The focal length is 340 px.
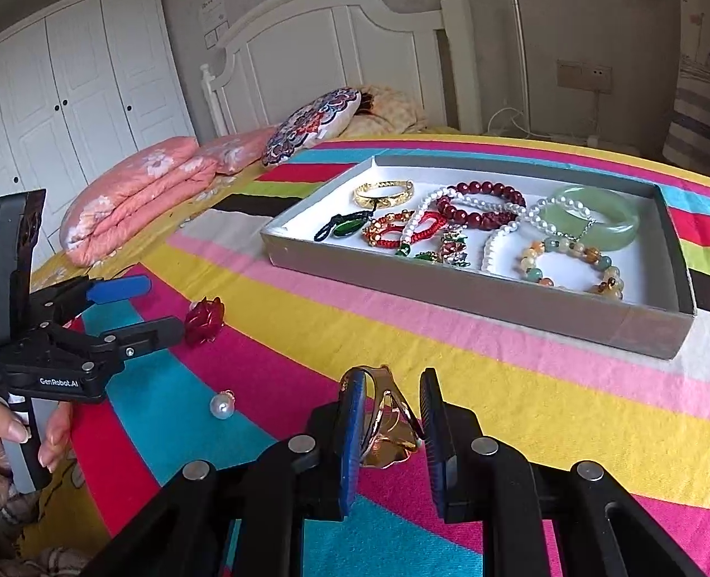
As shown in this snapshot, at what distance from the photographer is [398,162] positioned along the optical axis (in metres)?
0.35

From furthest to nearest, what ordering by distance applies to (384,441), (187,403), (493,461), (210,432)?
(187,403) > (210,432) > (384,441) > (493,461)

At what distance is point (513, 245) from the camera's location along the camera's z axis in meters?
0.22

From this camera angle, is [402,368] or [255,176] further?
[255,176]

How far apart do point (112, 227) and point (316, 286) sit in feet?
3.90

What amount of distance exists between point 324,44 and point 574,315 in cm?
140.7

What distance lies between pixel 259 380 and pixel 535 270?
0.17m

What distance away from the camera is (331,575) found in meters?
0.10

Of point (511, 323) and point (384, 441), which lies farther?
point (511, 323)

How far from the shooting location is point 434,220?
0.27m

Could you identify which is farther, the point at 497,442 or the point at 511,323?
the point at 511,323

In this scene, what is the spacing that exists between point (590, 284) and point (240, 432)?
219 mm

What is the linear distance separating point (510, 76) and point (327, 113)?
0.58 meters

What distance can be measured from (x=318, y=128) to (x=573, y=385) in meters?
0.92

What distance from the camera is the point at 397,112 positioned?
102.0 centimetres

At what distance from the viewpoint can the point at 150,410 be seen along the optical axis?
18.8cm

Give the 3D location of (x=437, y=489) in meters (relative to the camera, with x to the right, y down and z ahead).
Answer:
(0.017, 0.045, 0.066)

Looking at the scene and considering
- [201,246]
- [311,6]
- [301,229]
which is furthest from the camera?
[311,6]

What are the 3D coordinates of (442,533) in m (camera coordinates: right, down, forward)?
(0.030, 0.092, 0.102)

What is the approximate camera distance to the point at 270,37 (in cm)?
121.8

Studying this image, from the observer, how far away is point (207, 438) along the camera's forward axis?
0.16 metres

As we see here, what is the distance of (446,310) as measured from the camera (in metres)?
0.19

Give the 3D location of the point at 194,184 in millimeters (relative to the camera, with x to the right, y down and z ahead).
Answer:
(-647, -411, 1225)
